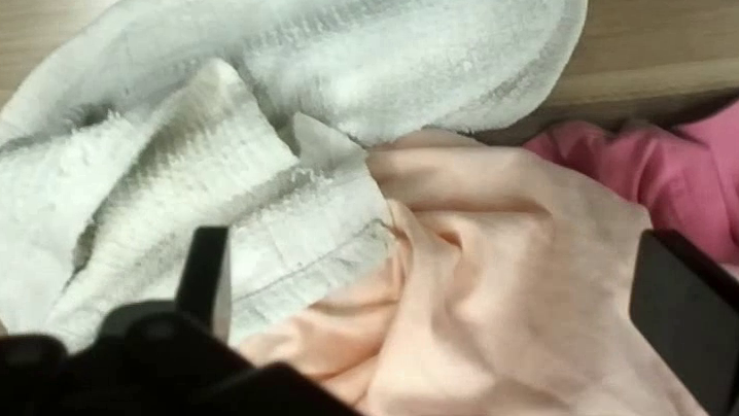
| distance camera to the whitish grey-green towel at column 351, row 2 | 30.6 centimeters. |
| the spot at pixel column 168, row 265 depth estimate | 29.1 centimeters. |
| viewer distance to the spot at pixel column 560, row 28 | 31.7 centimeters. |
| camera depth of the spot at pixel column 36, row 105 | 32.1 centimeters. |
